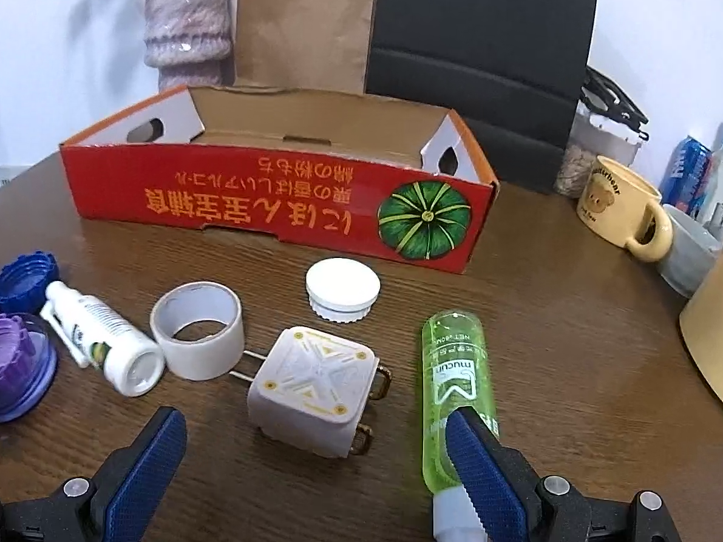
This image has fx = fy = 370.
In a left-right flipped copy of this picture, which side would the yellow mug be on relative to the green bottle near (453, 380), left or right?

left

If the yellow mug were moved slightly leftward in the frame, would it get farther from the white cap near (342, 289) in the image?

no

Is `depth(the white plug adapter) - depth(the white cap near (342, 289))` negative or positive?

negative

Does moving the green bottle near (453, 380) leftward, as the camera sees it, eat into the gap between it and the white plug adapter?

yes

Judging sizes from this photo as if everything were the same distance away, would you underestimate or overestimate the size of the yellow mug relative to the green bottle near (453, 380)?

underestimate

